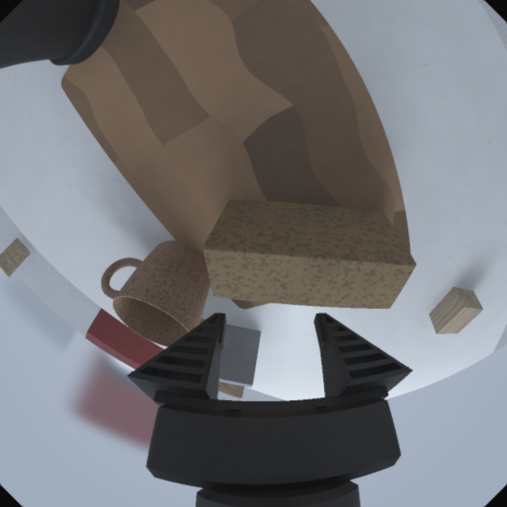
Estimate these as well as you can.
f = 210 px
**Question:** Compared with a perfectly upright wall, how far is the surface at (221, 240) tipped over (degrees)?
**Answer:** 0°

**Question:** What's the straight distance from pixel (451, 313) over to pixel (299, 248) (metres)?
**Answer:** 0.255 meters

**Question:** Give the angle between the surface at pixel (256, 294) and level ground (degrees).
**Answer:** 0°

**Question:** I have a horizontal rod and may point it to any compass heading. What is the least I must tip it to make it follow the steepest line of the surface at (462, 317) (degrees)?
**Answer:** 0°

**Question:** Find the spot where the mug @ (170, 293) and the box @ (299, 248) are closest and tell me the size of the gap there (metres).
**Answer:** 0.034 meters

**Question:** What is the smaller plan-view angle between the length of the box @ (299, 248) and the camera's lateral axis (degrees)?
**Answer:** 1°

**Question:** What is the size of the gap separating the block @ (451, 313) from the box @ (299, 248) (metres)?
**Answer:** 0.160 meters

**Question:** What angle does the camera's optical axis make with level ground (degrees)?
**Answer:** 50°

